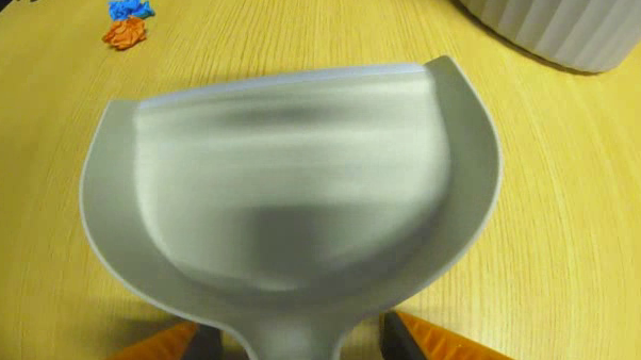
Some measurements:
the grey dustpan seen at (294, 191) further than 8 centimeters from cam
yep
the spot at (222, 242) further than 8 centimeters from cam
yep
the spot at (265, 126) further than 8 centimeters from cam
yep
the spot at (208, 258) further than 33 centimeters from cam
nope
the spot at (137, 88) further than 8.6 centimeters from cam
yep
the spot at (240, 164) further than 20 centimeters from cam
nope
